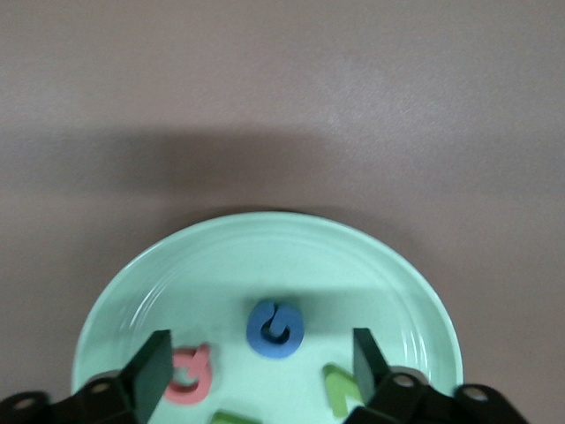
Give the distance from the end effector fingertips to the mint green plate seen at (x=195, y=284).
A) 3.3 in B) 1.8 in
B)
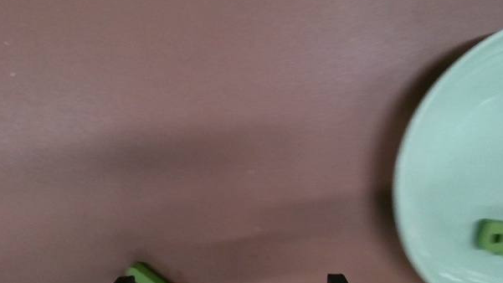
Give the distance from the end effector fingertips to the green plate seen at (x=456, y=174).
A) 6.4 in B) 11.3 in C) 19.8 in D) 3.7 in
A)
